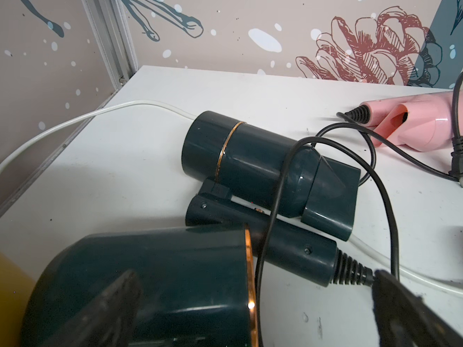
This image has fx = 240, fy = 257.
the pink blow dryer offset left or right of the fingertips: 17.4 cm right
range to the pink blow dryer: 26.1 cm
